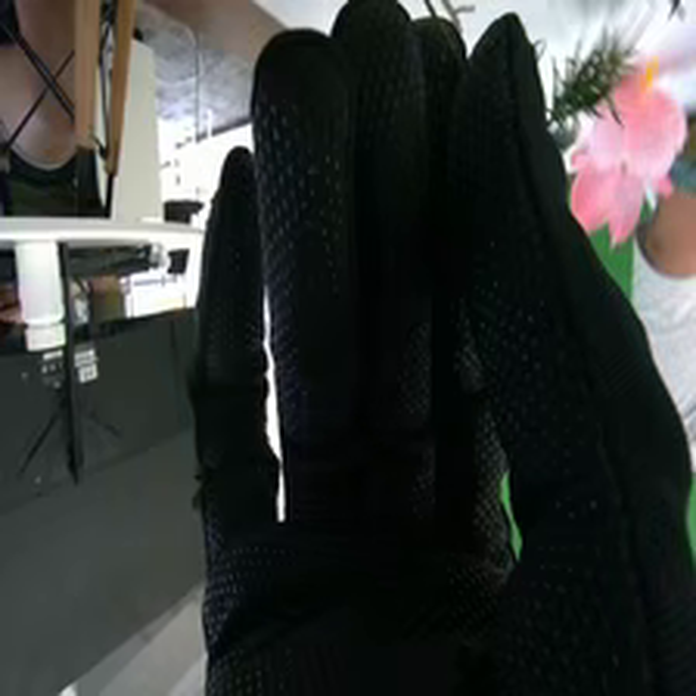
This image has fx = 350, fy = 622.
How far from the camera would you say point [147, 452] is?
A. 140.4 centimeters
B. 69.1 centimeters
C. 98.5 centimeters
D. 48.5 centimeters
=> B.
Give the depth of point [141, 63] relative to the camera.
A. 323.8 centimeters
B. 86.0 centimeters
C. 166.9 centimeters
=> C.
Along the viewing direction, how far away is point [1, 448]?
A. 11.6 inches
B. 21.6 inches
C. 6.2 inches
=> B.
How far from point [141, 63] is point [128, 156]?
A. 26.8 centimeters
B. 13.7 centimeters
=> A.
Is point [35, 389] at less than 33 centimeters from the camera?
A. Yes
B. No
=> B.
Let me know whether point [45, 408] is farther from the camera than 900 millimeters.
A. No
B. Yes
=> A.
